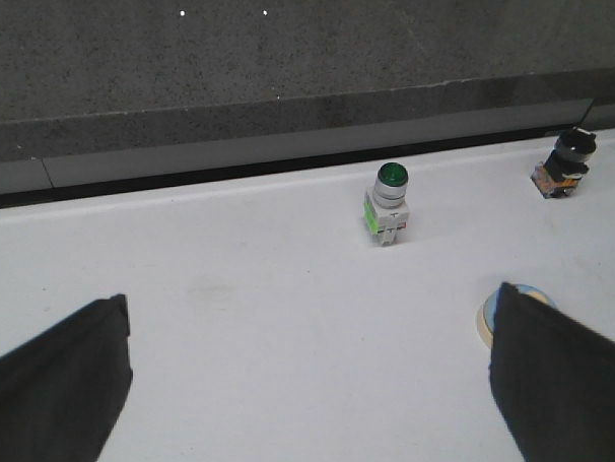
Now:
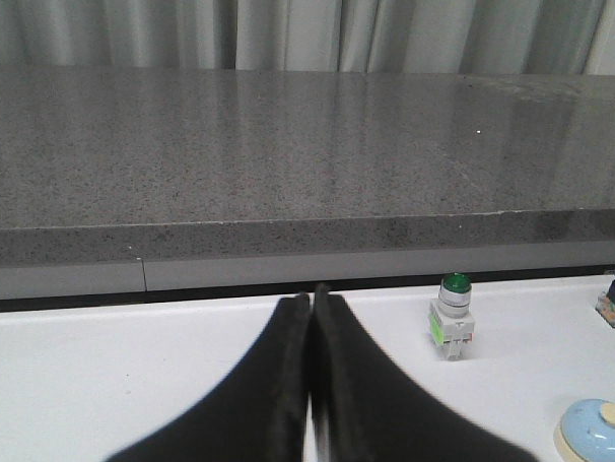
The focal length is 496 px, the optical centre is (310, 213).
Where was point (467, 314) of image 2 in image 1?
[402, 204]
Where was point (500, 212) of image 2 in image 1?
[446, 83]
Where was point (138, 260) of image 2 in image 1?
[34, 159]
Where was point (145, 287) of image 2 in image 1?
[51, 184]
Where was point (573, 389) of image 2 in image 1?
[501, 268]
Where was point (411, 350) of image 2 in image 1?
[346, 238]
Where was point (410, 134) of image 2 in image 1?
out of view
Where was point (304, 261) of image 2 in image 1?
[232, 145]
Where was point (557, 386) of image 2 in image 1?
[486, 266]
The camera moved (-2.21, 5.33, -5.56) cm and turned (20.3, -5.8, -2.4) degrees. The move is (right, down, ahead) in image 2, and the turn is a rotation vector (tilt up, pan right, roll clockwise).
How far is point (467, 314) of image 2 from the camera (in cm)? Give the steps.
Same point in image 1: (402, 204)
Lens distortion: small
Corrected for the turn = (402, 204) rotated by (-20.3, 5.8, 2.4) degrees = (459, 394)
Disparity in y = 394 − 314 = 80 px
Pixels from centre = 394 − 213 = 181 px
Depth = (focal length × move down − pixels from centre × move ahead) ÷ disparity = (496 × 5.33 − 181 × (-5.56)) ÷ 80 = (2643.68 − (-1006.36)) ÷ 80 = 3650.04 ÷ 80 = 45.6 cm
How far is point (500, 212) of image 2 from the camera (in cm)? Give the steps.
Same point in image 1: (446, 83)
Lens distortion: small
Corrected for the turn = (446, 83) rotated by (-20.3, 5.8, 2.4) degrees = (499, 267)
Disparity in y = 267 − 212 = 55 px
Pixels from centre = 267 − 213 = 54 px
Depth = (focal length × move down − pixels from centre × move ahead) ÷ disparity = (496 × 5.33 − 54 × (-5.56)) ÷ 55 = (2643.68 − (-300.24)) ÷ 55 = 2943.92 ÷ 55 = 53.5 cm
